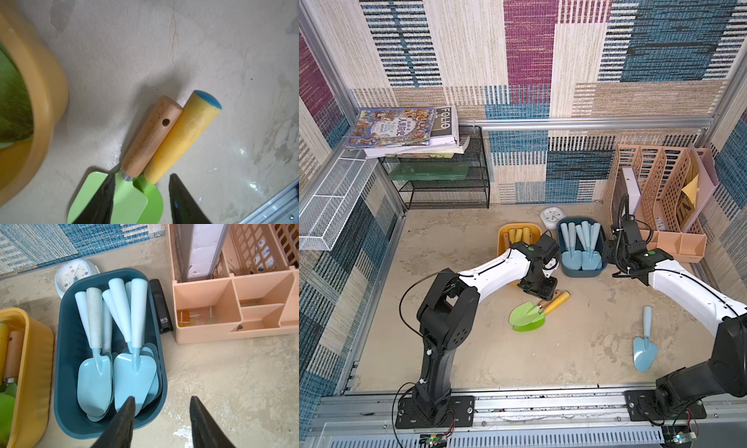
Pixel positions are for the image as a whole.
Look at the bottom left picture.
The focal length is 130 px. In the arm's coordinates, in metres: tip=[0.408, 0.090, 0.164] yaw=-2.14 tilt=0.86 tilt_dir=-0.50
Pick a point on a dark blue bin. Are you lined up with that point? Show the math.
Dark blue bin: pixel (66, 340)
Going straight down, the gripper lands at: (168, 397)
Offset right in the image ~ -0.175 m
Offset up in the image ~ 0.085 m
Image right, in the arm's axes = (cos(yaw), sin(yaw)) = (cos(-2.14), sin(-2.14)) = (-0.539, -0.842)
Image up, in the arm's axes = (-sin(yaw), cos(yaw)) = (0.842, -0.539)
Move = offset right * image right + offset up * image up = -0.175 * (-0.539, -0.842) + 0.085 * (0.842, -0.539) = (0.166, 0.102) m
New position = tip + move = (0.408, 0.090) + (0.166, 0.102) = (0.574, 0.192) m
Length of the move = sqrt(0.166**2 + 0.102**2) = 0.195 m
Lined up (within 0.02 m)? 0.195 >= 0.02, so no
